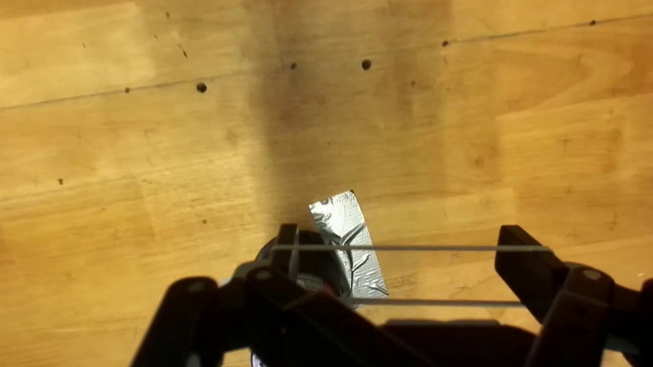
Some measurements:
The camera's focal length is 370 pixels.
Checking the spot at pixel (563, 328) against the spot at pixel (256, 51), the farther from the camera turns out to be the spot at pixel (256, 51).
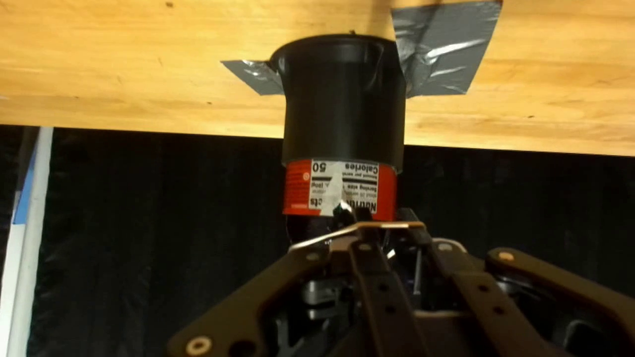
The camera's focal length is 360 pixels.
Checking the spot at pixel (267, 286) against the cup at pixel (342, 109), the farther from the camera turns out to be the cup at pixel (342, 109).
